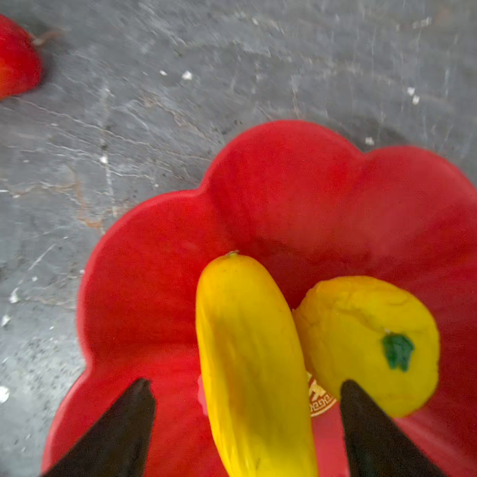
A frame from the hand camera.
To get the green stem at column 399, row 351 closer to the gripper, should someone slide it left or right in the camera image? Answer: left
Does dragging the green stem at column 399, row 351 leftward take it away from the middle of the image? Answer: no
